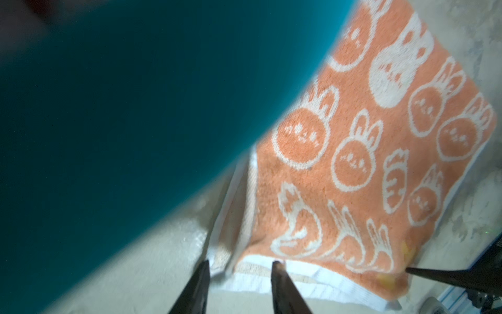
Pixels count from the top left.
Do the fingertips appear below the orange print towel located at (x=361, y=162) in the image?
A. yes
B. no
A
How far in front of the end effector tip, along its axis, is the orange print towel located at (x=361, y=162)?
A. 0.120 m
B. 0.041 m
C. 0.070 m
C
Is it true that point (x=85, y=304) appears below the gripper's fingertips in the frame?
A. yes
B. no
A
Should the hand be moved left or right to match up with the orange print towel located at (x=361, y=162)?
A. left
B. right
B
